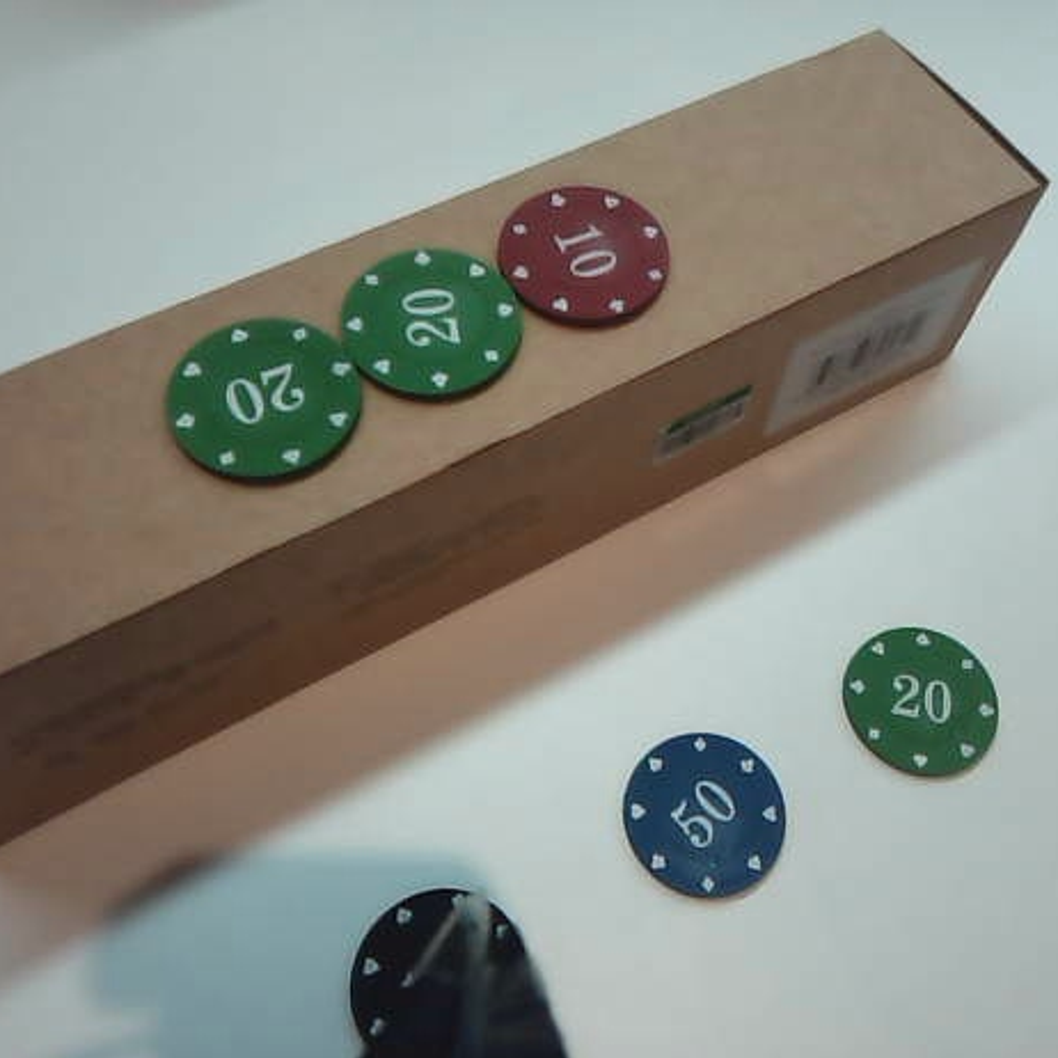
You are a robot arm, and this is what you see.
Toward the red chip at 585,253, the blue chip at 706,802 must move in the image in this vertical direction: up.
In this picture, the rectangular box at 65,605 is positioned, with respect to the red chip at 585,253, to the left.
The side of the image the blue chip at 706,802 must move toward to reach the green chip at 919,697 is the right.
Considering only the image's vertical axis, the way the rectangular box at 65,605 lies from the blue chip at 706,802 is up.
The way the green chip at 919,697 must go, vertically in the frame, to land at the red chip at 585,253 is up.
